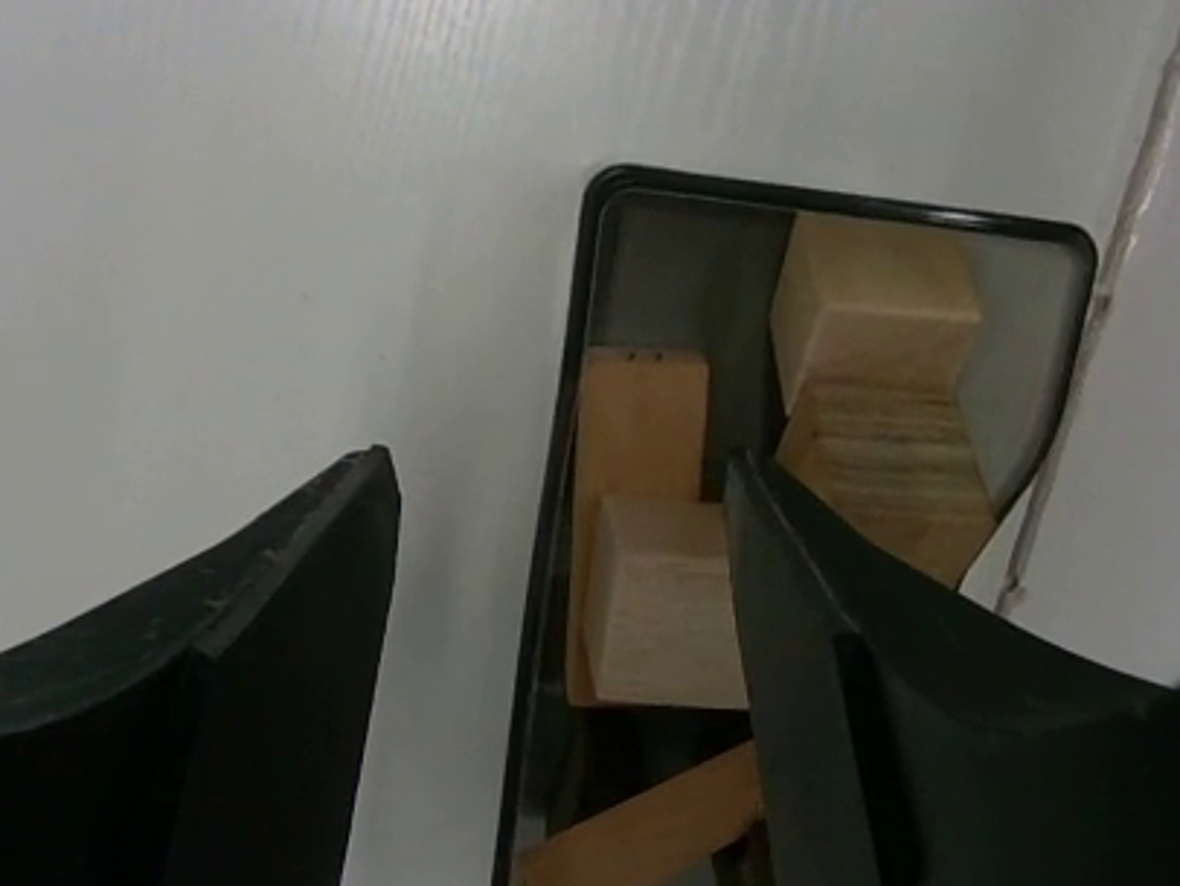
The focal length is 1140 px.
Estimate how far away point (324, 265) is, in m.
0.231
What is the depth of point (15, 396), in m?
0.233
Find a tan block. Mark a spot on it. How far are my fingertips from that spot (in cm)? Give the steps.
Where the fingertips would meet: at (555, 480), depth ≈ 14.9 cm
Tan block: at (658, 611), depth ≈ 20.2 cm
Ahead = object depth - fingertip depth = 20.2 - 14.9 = 5.3 cm
Right of the fingertips ≈ 1.6 cm
Down from the fingertips ≈ 3.0 cm
Distance = √(ahead² + right² + down²) = √(5.3² + 1.6² + 3.0²) = 6.3 cm
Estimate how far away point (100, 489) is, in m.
0.238
